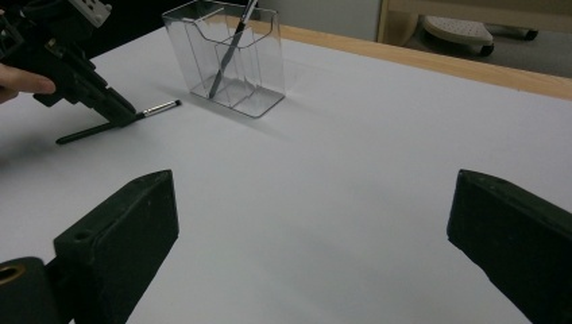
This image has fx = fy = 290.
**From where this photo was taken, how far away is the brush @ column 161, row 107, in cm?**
About 37.2 cm.

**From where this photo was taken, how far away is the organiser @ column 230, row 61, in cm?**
About 30.2 cm.

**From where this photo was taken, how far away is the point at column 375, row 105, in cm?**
About 34.1 cm.

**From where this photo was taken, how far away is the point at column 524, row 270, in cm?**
About 7.2 cm.

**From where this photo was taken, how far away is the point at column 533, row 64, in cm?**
About 148.1 cm.

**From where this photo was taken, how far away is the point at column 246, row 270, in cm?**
About 21.2 cm.

